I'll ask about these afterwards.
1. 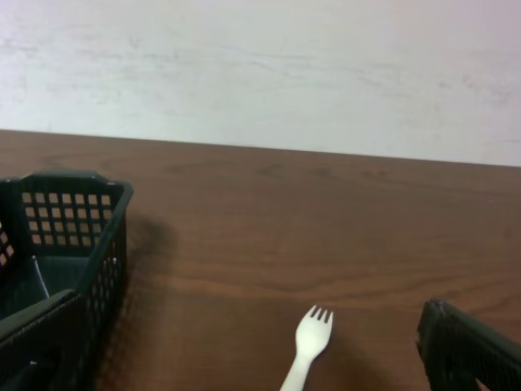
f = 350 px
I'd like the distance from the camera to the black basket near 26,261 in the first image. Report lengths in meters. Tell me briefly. The depth is 0.333 m.
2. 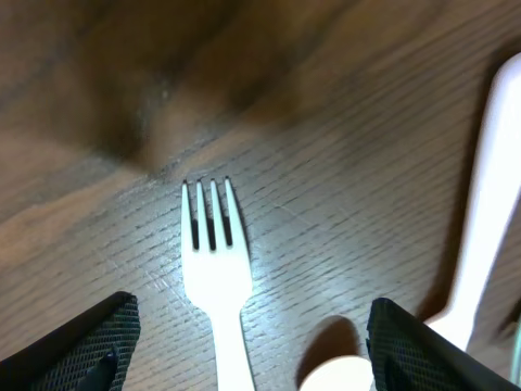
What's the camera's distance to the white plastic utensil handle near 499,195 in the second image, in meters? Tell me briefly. About 0.139 m from the camera.
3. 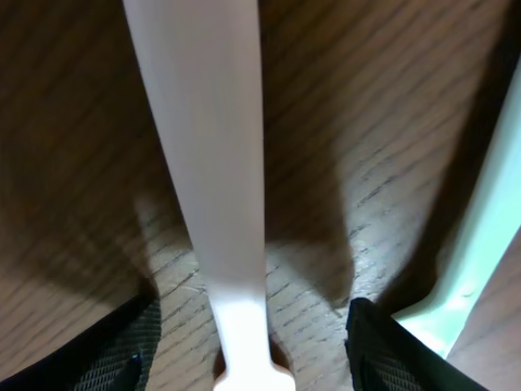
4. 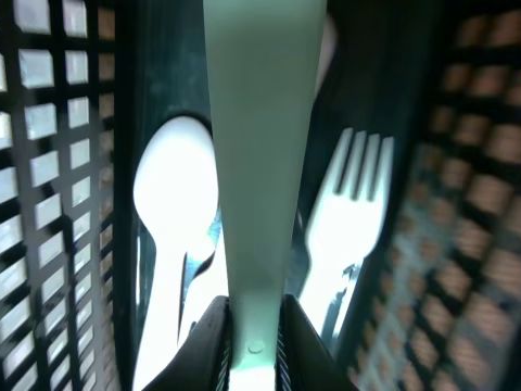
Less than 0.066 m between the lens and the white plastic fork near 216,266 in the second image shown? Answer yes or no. No
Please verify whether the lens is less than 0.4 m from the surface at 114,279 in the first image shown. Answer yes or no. Yes
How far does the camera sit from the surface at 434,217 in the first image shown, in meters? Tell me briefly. Close to 0.470 m.
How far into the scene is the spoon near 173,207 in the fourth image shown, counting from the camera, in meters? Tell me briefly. Its depth is about 0.133 m.
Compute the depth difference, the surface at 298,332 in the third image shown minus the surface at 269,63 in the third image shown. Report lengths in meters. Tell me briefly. My estimate is 0.036 m.
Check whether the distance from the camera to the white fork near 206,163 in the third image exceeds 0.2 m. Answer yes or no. No
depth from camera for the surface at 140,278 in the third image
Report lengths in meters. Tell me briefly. It's 0.091 m away.
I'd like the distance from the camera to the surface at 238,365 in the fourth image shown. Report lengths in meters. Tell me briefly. I'd say 0.092 m.
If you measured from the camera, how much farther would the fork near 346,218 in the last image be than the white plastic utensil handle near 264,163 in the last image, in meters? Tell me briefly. Around 0.066 m deeper.
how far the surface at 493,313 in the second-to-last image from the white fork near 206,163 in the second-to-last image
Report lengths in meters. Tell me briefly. Somewhere around 0.099 m.
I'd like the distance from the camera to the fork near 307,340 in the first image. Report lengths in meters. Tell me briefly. It's roughly 0.284 m from the lens.
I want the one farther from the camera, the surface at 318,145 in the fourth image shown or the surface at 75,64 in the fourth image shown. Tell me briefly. Probably the surface at 318,145 in the fourth image shown.
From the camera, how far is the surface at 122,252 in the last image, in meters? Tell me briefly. That's 0.146 m.
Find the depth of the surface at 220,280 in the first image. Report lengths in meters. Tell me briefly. That's 0.342 m.
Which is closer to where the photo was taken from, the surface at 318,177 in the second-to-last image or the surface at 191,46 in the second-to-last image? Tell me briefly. The surface at 191,46 in the second-to-last image is closest.
